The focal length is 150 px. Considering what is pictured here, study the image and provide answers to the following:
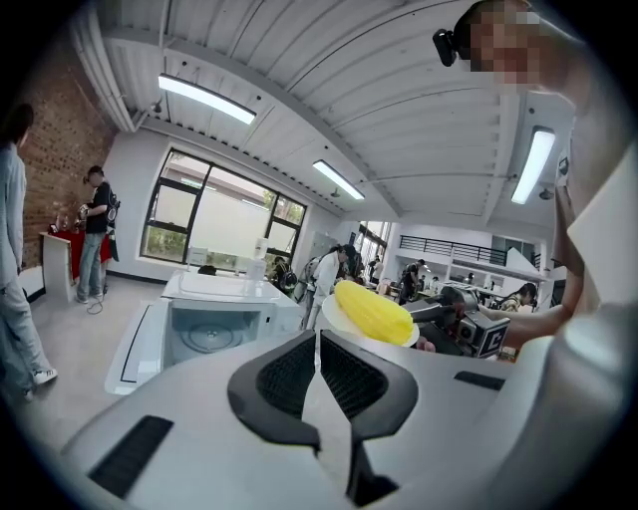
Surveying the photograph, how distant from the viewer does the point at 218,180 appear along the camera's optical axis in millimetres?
2744

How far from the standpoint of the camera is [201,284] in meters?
0.456

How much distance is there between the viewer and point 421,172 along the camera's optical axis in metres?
1.922

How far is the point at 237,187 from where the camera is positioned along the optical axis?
3.058m

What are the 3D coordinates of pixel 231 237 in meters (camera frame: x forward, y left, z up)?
(3.204, 2.008, 0.464)

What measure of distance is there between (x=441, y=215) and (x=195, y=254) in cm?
519.0

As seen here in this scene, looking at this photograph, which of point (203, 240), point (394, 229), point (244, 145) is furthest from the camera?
point (394, 229)

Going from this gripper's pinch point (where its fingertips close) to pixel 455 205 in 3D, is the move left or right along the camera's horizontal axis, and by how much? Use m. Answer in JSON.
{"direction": "right", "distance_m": 2.752}

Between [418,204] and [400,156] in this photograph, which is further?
[418,204]

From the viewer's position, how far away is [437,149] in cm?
137.1

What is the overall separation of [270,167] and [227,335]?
11.528 feet

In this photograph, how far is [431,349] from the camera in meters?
0.168

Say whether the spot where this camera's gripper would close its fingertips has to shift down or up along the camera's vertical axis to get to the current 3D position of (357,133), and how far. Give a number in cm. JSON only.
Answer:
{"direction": "up", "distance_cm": 167.0}

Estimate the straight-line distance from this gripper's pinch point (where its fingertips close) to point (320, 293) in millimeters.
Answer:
1731

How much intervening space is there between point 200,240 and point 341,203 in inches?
148.38

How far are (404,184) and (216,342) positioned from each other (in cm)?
323.8

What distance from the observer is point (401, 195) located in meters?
2.803

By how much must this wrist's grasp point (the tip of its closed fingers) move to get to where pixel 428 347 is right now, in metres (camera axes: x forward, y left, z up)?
(0.060, -0.151, -0.077)

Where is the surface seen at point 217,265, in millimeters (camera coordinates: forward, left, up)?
(3110, 2324, -185)

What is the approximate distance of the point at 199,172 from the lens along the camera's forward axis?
2414mm

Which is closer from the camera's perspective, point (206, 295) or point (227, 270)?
point (206, 295)

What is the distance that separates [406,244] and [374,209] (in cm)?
300.2

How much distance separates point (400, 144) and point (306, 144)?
141.2 centimetres

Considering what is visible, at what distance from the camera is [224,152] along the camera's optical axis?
2.351 meters

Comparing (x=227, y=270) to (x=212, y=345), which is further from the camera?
(x=227, y=270)

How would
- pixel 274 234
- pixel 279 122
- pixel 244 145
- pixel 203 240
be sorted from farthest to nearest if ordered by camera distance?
pixel 274 234
pixel 203 240
pixel 244 145
pixel 279 122

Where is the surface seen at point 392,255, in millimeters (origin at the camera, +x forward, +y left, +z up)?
(5732, -2991, 79)
